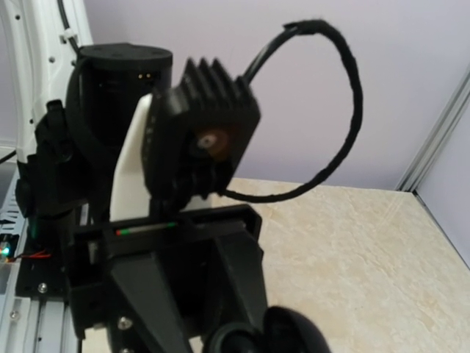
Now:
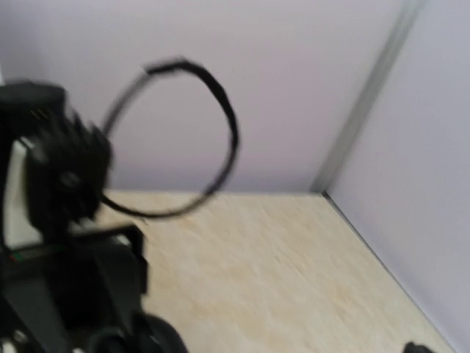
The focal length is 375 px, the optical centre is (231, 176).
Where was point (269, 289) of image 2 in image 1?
[356, 289]
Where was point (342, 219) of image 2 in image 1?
[431, 219]
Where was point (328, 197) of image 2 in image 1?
[416, 194]
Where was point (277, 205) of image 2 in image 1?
[364, 199]
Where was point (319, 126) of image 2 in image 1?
[414, 118]
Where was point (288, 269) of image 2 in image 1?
[376, 269]
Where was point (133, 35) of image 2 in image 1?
[227, 11]
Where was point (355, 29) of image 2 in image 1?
[458, 15]
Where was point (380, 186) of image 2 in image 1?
out of view
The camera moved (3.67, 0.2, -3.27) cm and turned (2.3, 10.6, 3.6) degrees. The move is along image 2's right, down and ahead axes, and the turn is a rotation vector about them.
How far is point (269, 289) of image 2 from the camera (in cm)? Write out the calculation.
Same point in image 1: (356, 289)
Lens distortion: too large to triangulate
Estimated depth ≈ 60.7 cm
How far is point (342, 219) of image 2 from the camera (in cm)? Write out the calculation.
Same point in image 1: (431, 219)
Lens distortion: too large to triangulate
Estimated depth ≈ 87.7 cm
